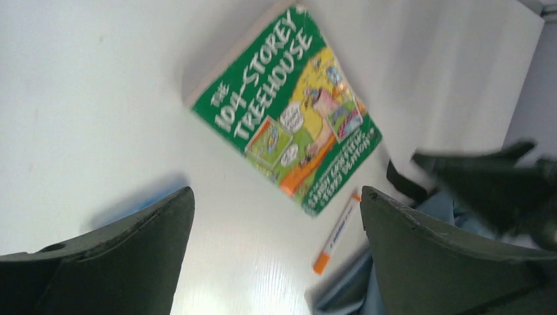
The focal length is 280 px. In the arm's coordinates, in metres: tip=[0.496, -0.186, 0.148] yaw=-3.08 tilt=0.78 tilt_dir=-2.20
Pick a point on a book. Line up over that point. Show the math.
Book: pixel (275, 100)
Spot straight below the gripper: (199, 141)
Error right in the image ≈ 0.066 m
Error up in the image ≈ 0.035 m
Image right, in the arm's axes = (cos(yaw), sin(yaw)) = (cos(-3.08), sin(-3.08)) = (-0.998, -0.062)
Image up, in the arm's axes = (-sin(yaw), cos(yaw)) = (0.062, -0.998)
Move = error right * image right + error up * image up = 0.066 * (-0.998, -0.062) + 0.035 * (0.062, -0.998) = (-0.064, -0.039) m
Goal = tip + move = (0.496, -0.186) + (-0.064, -0.039) = (0.432, -0.225) m
Distance to move = sqrt((-0.064)^2 + (-0.039)^2) = 0.075 m
Lined up before moving (within 0.02 m)? 0.075 >= 0.02, so no
